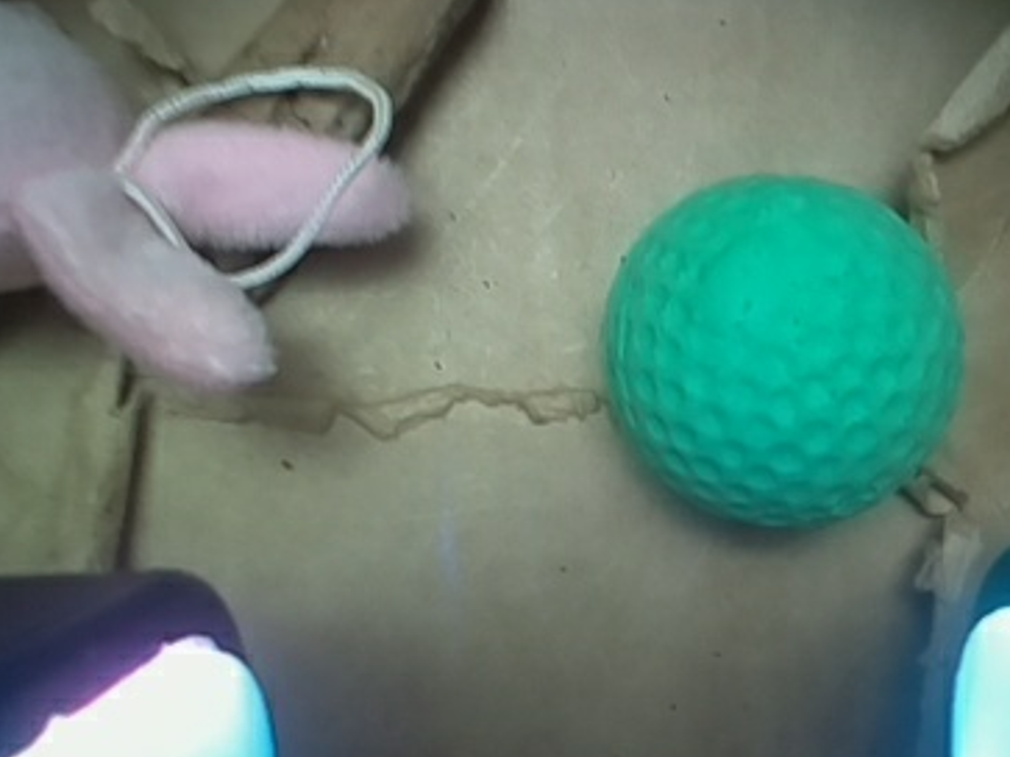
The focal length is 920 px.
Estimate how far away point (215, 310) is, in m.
0.086
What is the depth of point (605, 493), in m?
0.122
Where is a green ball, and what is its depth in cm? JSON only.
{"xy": [780, 324], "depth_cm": 8.8}
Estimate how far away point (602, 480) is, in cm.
12.3
